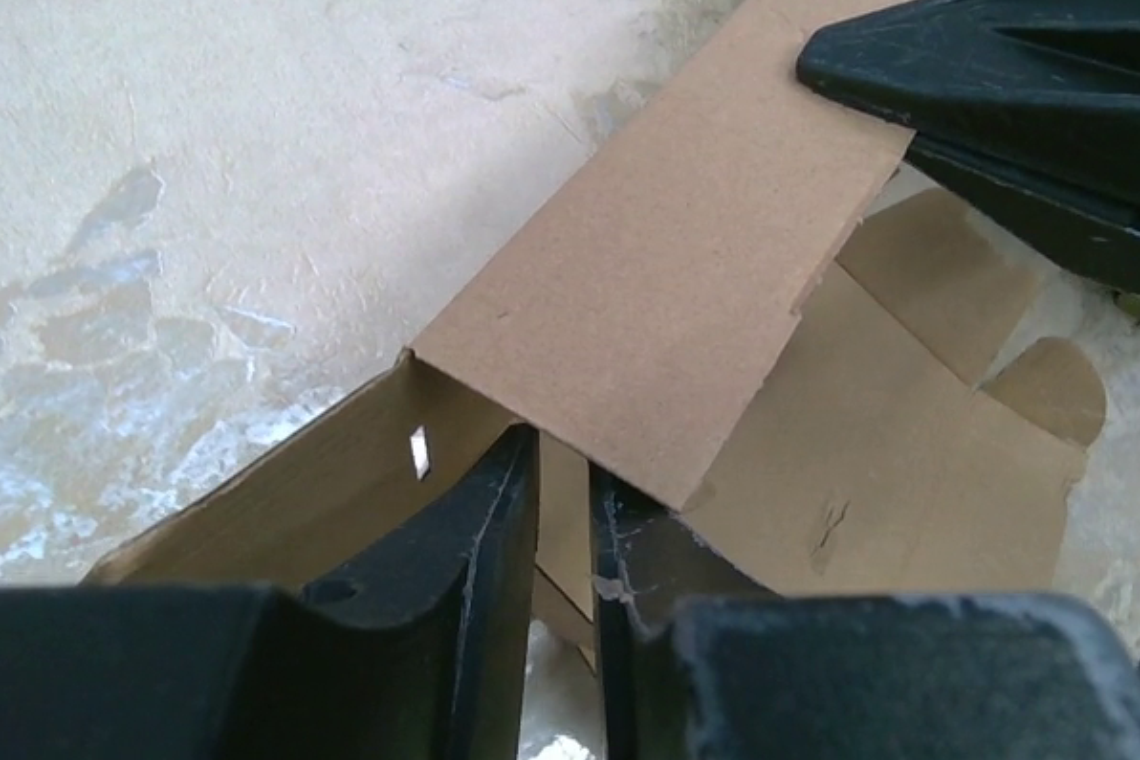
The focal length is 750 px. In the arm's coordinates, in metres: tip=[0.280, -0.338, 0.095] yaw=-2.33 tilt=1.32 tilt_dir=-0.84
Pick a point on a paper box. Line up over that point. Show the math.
Paper box: at (628, 326)
Spot straight below the gripper: (564, 447)
Error right in the picture ≈ 0.004 m
Error up in the picture ≈ 0.013 m
Picture right, in the arm's axes = (cos(yaw), sin(yaw)) = (cos(-2.33), sin(-2.33)) = (-0.688, -0.725)
Picture up, in the arm's axes = (-sin(yaw), cos(yaw)) = (0.725, -0.688)
Move = error right × picture right + error up × picture up = 0.004 × (-0.688, -0.725) + 0.013 × (0.725, -0.688) = (0.007, -0.012) m
Goal = tip + move = (0.280, -0.338) + (0.007, -0.012) = (0.287, -0.350) m
Length of the move = √(0.007² + (-0.012)²) = 0.014 m
Lined up already (within 0.02 m)? 0.014 < 0.02, so yes
